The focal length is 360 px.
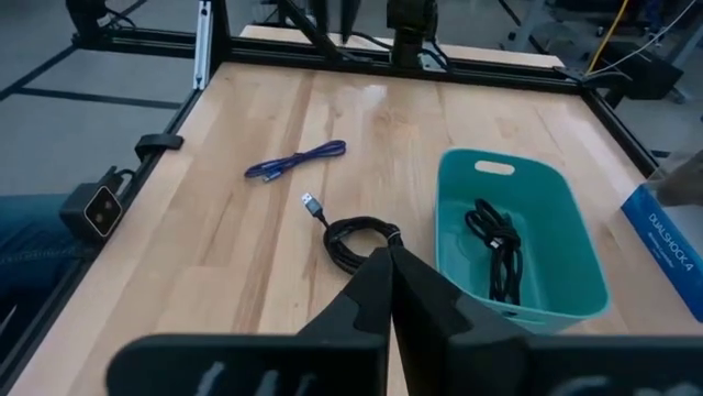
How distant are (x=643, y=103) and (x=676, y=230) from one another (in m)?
2.745

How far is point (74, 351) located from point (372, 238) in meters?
0.297

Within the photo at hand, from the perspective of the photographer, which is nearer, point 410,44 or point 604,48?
point 410,44

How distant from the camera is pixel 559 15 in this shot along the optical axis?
109.29 inches

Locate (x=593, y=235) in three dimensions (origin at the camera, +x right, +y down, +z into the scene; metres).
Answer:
(0.303, 0.044, 0.446)

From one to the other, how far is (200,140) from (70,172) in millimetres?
1521

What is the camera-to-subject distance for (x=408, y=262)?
9.2 centimetres

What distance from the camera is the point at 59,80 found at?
7.025 feet

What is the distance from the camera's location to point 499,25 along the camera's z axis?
3319mm

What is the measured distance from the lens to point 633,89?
97.74 inches

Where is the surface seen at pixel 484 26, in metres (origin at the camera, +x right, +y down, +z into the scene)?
(1.219, -1.597, 3.268)

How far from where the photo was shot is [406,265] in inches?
3.53

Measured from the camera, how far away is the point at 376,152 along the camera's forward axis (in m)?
0.526

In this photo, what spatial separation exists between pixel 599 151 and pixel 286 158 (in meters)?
0.500

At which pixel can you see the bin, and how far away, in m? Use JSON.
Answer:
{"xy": [571, 224], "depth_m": 0.367}

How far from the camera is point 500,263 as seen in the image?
0.366 meters

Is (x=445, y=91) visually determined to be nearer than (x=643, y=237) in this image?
No

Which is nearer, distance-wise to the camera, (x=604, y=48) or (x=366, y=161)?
(x=366, y=161)

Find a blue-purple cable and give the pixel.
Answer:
(294,161)
